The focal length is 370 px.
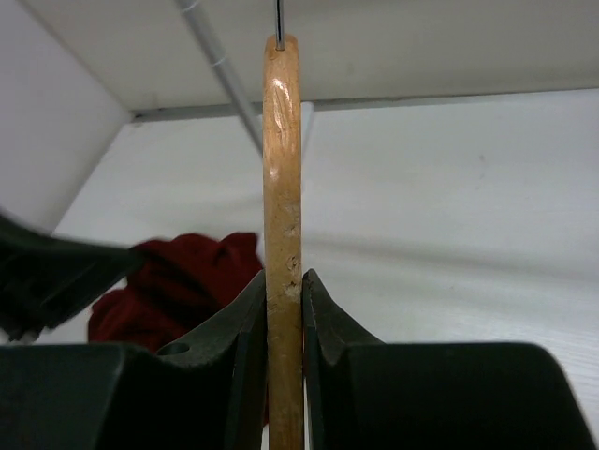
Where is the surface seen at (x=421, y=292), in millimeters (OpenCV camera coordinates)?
(151, 81, 464)

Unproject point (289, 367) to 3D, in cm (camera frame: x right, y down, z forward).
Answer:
(-0.3, 4.1, 10.8)

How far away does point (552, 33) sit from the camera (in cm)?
50.7

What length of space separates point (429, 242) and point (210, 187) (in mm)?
412

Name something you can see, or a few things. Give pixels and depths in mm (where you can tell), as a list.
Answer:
- hanger (283, 159)
- t-shirt (178, 281): 365 mm

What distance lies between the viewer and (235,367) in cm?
7.0

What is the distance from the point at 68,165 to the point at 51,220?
0.133m

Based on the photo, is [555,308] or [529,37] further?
[529,37]

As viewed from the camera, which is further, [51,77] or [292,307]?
[51,77]

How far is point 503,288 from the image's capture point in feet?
1.422

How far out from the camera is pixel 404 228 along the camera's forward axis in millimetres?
518

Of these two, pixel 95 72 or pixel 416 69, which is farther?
pixel 95 72

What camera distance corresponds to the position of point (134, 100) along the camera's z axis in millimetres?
922

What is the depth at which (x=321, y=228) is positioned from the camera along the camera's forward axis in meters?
0.566

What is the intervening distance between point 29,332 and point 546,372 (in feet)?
1.096

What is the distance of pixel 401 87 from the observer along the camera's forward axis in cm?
65.5

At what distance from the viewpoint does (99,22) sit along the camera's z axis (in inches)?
28.89

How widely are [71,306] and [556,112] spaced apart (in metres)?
0.644
